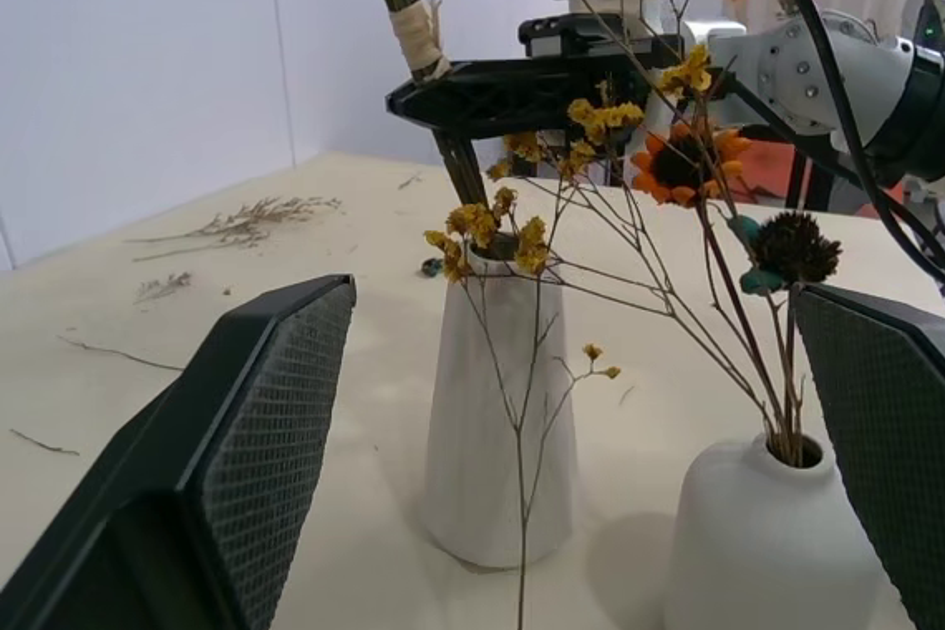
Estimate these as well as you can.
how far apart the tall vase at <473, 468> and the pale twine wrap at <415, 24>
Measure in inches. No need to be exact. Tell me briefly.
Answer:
Close to 7 inches.
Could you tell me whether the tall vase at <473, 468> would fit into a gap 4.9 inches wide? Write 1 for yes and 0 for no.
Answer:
1
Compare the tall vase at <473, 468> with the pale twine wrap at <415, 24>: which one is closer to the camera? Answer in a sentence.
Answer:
It's the pale twine wrap.
